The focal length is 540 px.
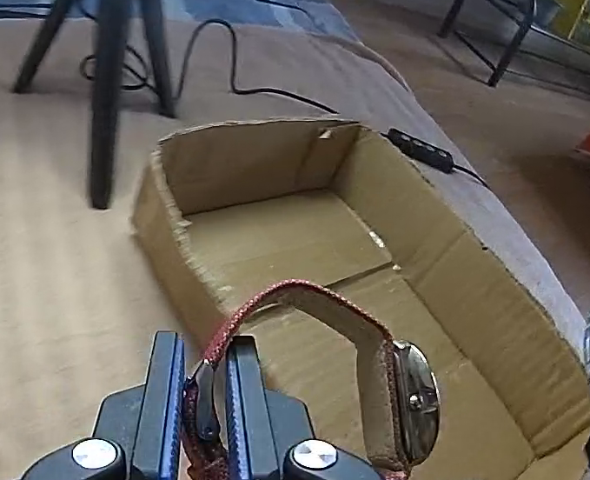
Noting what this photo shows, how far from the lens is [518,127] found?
156.8cm

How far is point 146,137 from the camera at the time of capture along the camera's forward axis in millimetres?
369

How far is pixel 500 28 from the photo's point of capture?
2179mm

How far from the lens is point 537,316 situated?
0.29 meters

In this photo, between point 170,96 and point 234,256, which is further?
point 170,96

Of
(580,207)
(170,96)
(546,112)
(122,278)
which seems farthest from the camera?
(546,112)

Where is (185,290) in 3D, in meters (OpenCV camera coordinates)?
(-0.051, 0.024, 0.248)

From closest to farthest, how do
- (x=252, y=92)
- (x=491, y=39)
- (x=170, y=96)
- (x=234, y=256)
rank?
(x=234, y=256)
(x=170, y=96)
(x=252, y=92)
(x=491, y=39)

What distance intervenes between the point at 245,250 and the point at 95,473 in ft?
0.81

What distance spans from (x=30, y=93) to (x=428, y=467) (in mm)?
366

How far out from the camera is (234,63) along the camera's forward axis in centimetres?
47.9

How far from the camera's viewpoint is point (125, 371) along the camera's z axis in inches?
9.54

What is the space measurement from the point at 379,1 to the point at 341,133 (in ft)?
6.01

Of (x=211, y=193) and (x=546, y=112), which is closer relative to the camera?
(x=211, y=193)

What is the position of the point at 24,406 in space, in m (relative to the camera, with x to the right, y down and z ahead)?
(-0.117, 0.076, 0.208)

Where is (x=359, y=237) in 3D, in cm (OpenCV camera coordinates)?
(4.4, -0.1, 36.6)

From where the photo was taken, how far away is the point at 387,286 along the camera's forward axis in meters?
0.34

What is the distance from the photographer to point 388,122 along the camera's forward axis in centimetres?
51.5

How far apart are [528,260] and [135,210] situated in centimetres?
35.2

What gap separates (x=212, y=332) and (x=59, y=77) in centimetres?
26.7

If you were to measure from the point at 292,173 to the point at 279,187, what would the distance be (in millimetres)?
13

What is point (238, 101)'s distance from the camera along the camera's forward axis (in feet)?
1.45

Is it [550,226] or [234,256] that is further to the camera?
[550,226]
